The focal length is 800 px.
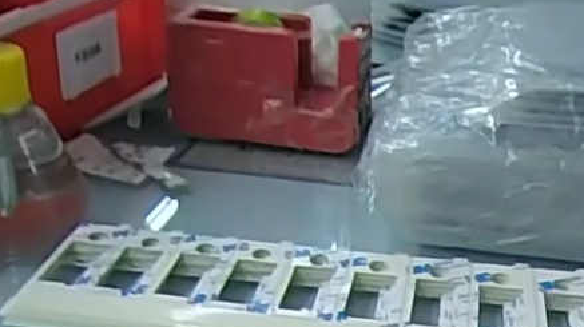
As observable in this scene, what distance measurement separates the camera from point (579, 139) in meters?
0.370

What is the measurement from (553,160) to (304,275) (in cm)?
13.0

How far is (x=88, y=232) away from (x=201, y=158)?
125mm

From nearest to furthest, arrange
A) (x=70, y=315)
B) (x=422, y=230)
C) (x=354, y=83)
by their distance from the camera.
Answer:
(x=70, y=315), (x=422, y=230), (x=354, y=83)

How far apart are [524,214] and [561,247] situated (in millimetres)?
26

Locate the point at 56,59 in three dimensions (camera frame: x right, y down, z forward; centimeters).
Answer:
(-15.3, -6.8, 52.7)

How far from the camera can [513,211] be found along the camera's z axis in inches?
15.16

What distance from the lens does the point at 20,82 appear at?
41.1cm

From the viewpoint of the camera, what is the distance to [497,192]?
1.254 ft

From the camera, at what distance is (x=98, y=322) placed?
0.352 m

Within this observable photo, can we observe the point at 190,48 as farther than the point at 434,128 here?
Yes

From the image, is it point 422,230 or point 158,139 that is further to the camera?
point 158,139

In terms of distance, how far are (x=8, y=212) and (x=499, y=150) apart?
10.09 inches

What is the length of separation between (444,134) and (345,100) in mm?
129

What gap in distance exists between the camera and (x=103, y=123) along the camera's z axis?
1.832ft

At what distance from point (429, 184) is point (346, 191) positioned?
0.348 ft

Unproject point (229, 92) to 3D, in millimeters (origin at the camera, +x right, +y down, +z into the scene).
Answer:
(-41, -46, 527)

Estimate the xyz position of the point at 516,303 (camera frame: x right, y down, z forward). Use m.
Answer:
(0.101, 0.063, 0.355)

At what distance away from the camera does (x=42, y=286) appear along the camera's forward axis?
368 mm

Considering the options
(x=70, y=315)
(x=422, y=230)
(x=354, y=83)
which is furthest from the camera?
(x=354, y=83)

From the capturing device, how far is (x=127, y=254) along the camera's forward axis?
0.400 meters

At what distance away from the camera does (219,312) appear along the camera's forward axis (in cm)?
34.9

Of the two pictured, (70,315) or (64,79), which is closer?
(70,315)
